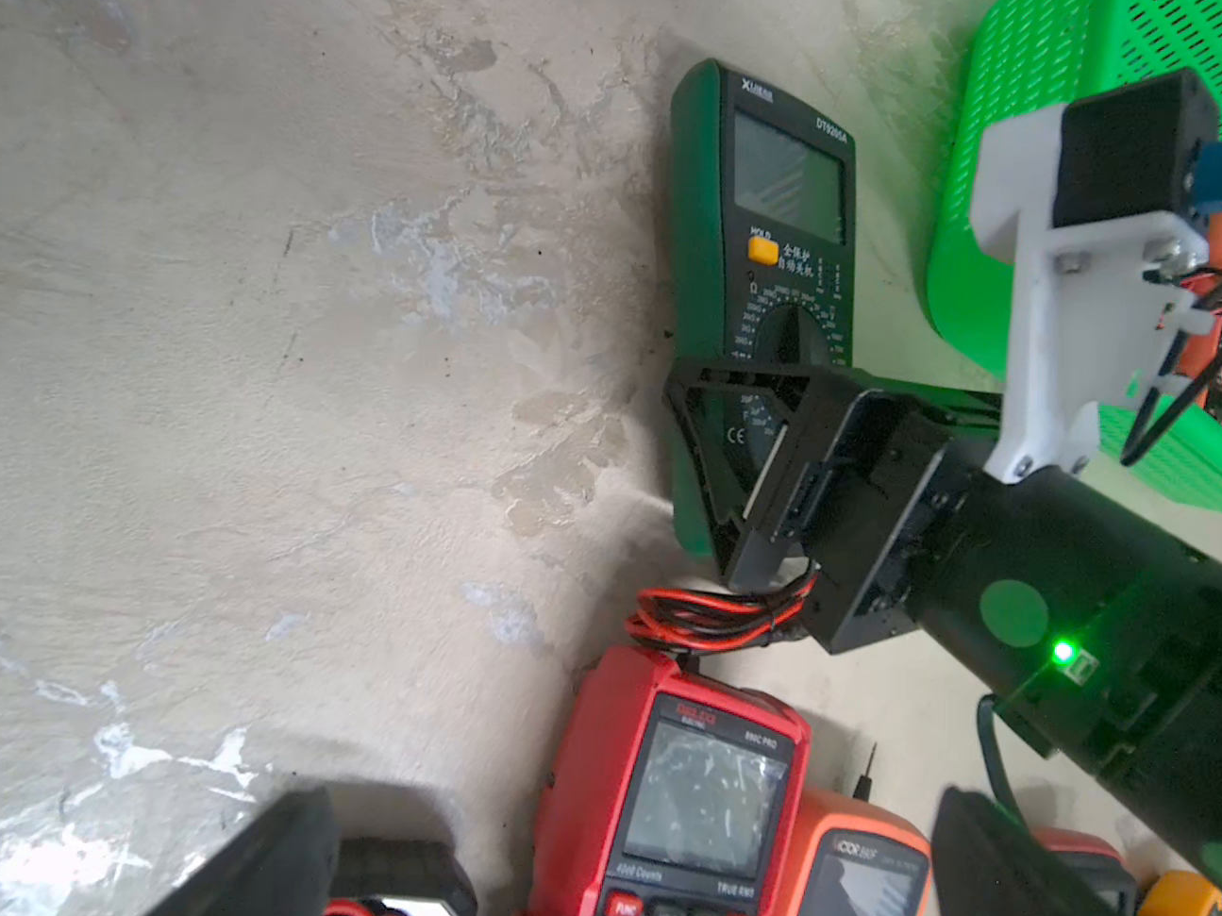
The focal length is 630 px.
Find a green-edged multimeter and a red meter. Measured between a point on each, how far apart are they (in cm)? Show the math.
Green-edged multimeter: pixel (763, 157), depth ≈ 24.5 cm
Red meter: pixel (669, 801), depth ≈ 20.2 cm
Difference across the image ≈ 21.6 cm
Depth difference = 24.5 - 20.2 = 4.3 cm
Total distance = √(difference across the image² + depth difference²) = √(21.6² + 4.3²) = 22.0 cm
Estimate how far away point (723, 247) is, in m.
0.232
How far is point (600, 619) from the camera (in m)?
0.243
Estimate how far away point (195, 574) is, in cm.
18.0
